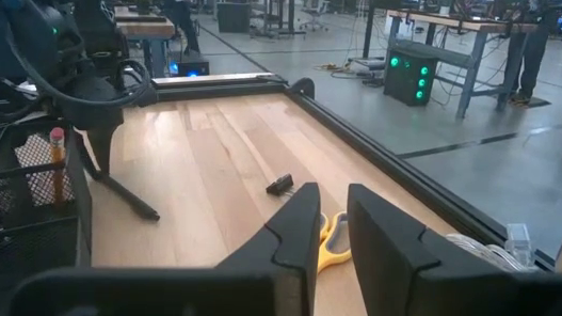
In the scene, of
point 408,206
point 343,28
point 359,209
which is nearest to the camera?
point 359,209

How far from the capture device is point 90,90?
359 millimetres

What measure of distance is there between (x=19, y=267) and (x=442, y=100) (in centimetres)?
382.2

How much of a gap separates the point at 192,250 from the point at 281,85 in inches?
21.92

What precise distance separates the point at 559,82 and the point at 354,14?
2556mm

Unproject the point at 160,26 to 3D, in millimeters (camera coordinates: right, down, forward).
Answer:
(-637, -699, 1863)

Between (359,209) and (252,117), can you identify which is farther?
(252,117)

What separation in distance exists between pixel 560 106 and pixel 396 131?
2136mm

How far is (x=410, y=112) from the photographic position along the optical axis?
3234 mm

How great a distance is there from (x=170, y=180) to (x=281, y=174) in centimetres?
14.5

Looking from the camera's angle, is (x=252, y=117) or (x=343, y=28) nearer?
(x=252, y=117)

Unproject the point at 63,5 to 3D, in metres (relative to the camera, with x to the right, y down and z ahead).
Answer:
(-0.207, -0.145, 0.337)

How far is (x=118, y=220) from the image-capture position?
1.256 feet

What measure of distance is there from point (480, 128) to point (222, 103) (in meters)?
2.885

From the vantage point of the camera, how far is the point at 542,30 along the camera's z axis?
3.101m

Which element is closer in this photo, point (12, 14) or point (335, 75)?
point (12, 14)

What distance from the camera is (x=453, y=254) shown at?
64 millimetres

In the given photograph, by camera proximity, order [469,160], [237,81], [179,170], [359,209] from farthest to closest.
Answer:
[469,160] > [237,81] > [179,170] > [359,209]

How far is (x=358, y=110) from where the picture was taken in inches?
126.77

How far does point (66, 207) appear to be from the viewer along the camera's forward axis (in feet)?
1.085

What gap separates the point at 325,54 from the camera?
4.503m

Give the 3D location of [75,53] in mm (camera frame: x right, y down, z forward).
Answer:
(-194, -98, 335)

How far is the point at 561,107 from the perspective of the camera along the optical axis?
3.458 m
